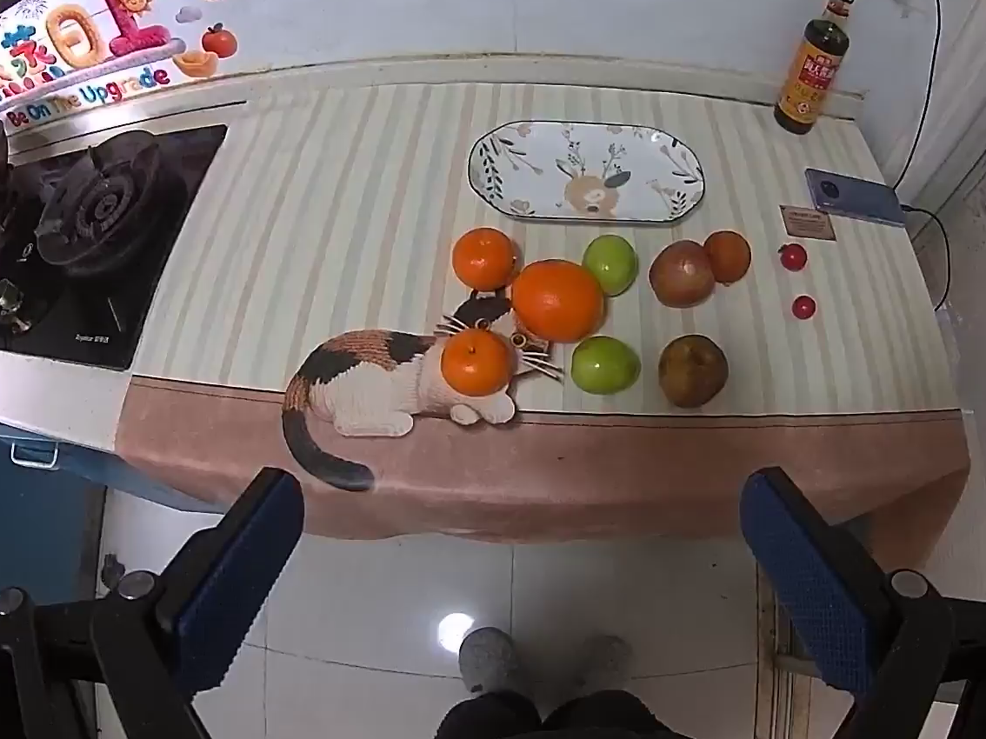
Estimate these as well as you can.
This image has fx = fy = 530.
[request] Give me the width of the green apple at (604, 365), please. Tell me briefly.
[reply] Somewhere near 6.3 cm.
[request] Of the patterned oval plate at (537, 169) and the green apple at (604, 365), which has the smaller depth? Answer in a sentence.
[reply] The green apple is closest.
[request] What's the end-to-end length of the patterned oval plate at (537, 169)? Tell me briefly.
[reply] 28.1 cm, roughly.
